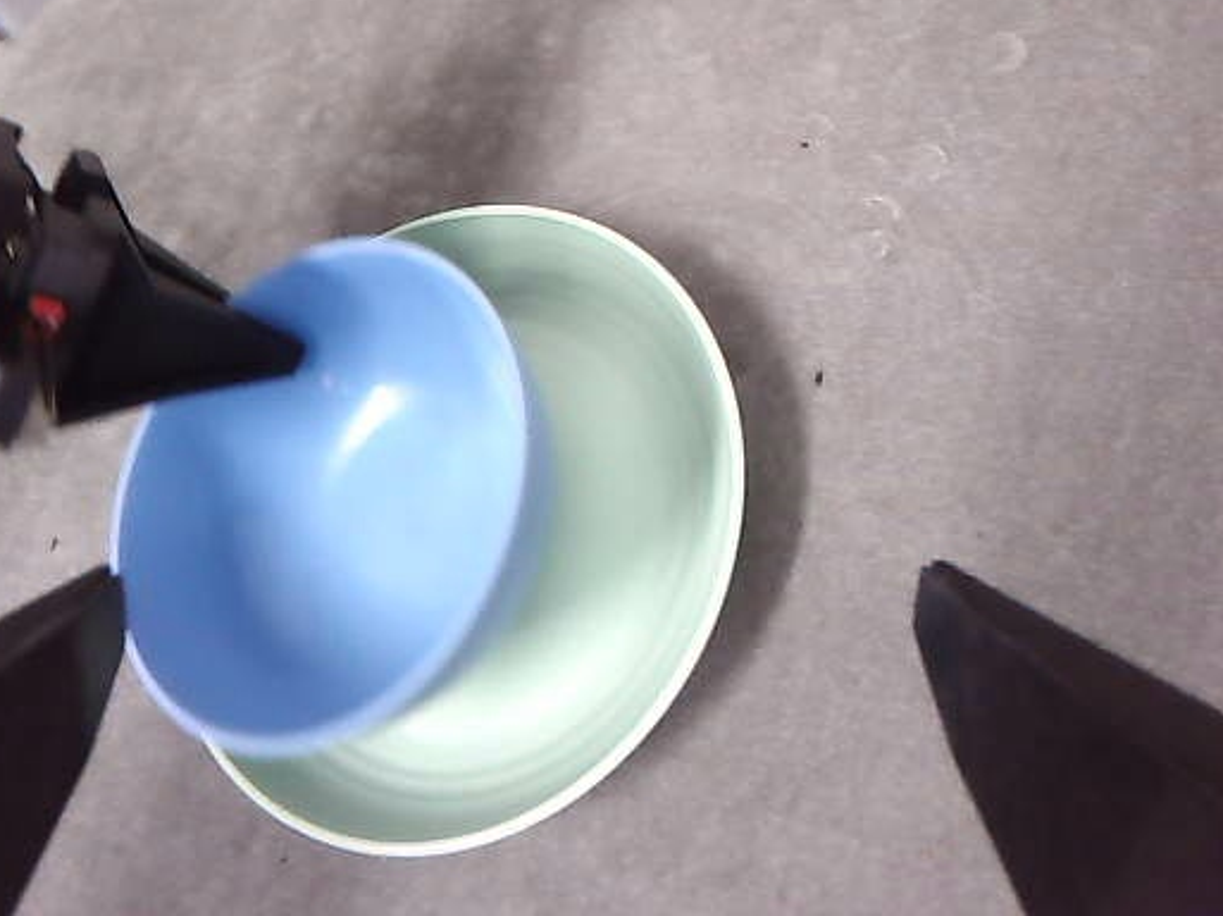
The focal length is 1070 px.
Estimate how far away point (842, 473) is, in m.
0.302
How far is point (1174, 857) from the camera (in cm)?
8.1
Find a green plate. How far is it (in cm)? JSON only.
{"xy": [578, 678], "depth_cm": 31.0}
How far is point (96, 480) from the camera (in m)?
0.428
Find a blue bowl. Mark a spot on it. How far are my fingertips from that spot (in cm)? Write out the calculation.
Where the fingertips would meet: pixel (528, 598), depth ≈ 12.3 cm
Blue bowl: pixel (323, 523), depth ≈ 34.4 cm
Ahead = object depth − fingertip depth = 34.4 − 12.3 = 22.1 cm
Right of the fingertips ≈ -6.4 cm
Down from the fingertips ≈ 2.9 cm
Total distance = √(ahead² + right² + down²) = √(22.1² + (-6.4)² + 2.9²) = 23.2 cm
